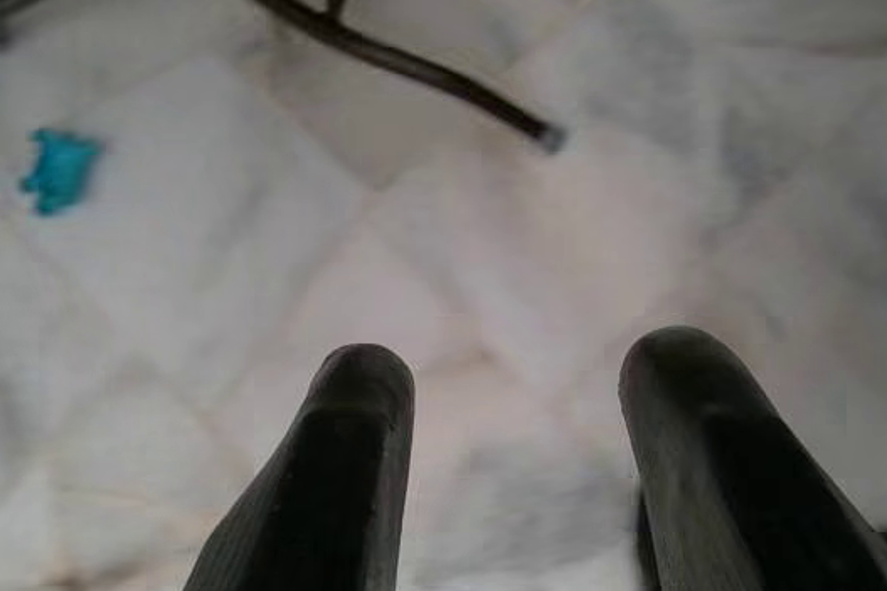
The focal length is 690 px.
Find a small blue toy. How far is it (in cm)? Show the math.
Pixel: (59, 174)
Edges: (32, 168), (88, 180)
Size in pixels = √((88 − 32)² + (180 − 168)²) = 57 px
True size ≈ 6.2 cm
Depth = focal length × true size / size in pixels = 690 × 6.2 / 57 = 75.1 cm
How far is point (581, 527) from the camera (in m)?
0.63
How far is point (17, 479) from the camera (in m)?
0.68
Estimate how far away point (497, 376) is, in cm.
64.9
